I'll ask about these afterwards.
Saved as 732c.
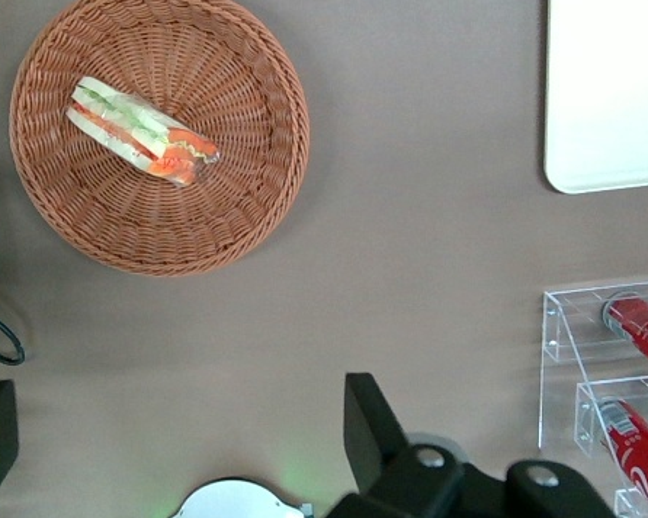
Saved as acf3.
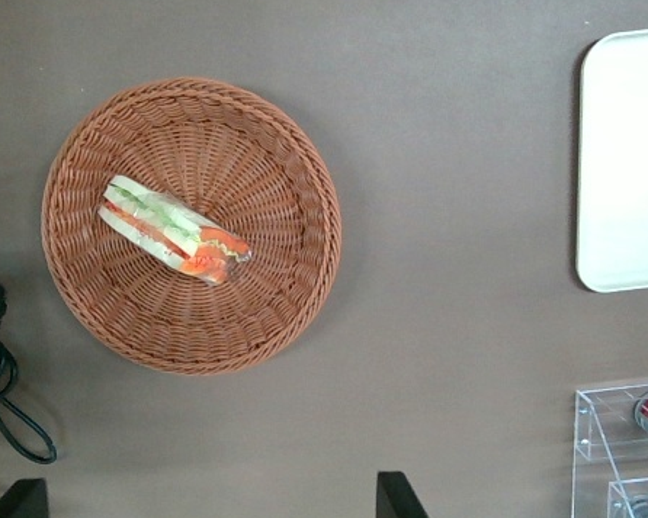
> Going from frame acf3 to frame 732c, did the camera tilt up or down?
Down
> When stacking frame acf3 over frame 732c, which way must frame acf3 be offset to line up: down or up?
Up
